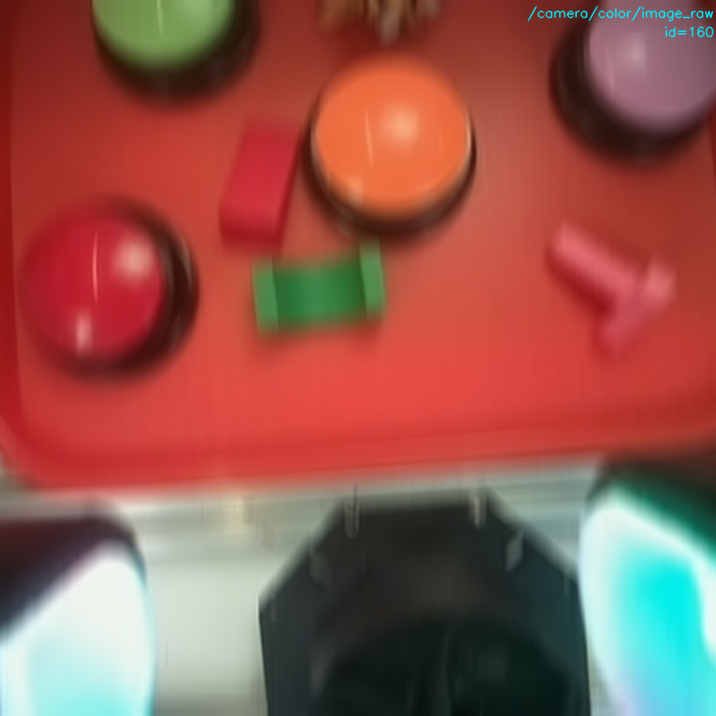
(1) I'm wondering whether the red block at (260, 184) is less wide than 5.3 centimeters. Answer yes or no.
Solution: yes
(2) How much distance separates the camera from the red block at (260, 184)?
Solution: 29 centimeters
